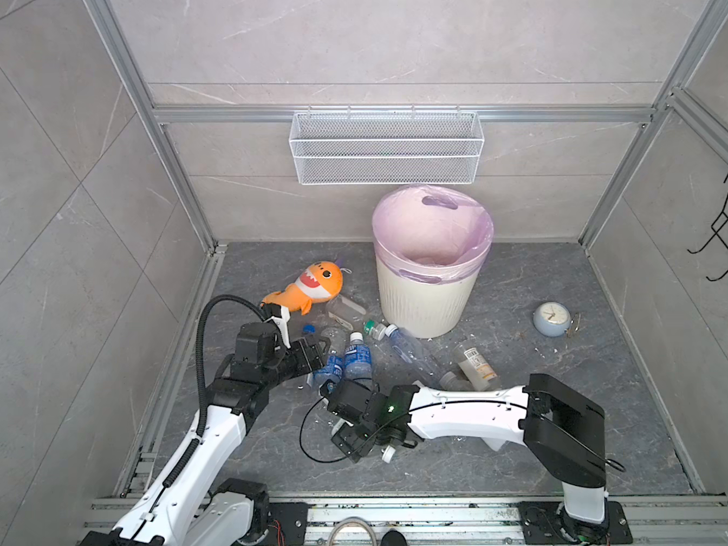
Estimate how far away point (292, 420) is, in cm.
88.6
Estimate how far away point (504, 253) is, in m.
1.201
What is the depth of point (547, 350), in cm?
99.6
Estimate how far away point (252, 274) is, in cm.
115.2
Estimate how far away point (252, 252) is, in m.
1.209
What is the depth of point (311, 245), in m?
1.226
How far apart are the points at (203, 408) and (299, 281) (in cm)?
52.4
